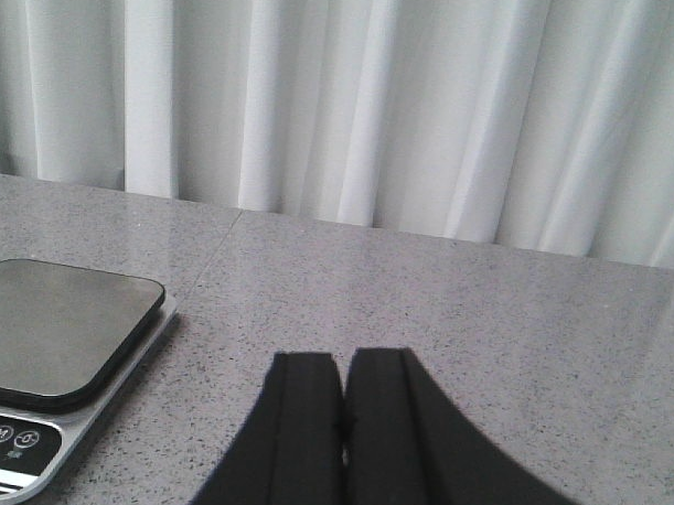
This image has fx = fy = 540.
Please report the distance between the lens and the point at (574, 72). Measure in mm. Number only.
638
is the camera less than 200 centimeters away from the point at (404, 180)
yep
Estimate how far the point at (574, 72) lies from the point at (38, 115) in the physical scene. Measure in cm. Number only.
64.8
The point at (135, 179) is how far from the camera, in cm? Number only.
70.9
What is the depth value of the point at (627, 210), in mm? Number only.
710
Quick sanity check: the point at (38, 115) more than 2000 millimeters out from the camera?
nope
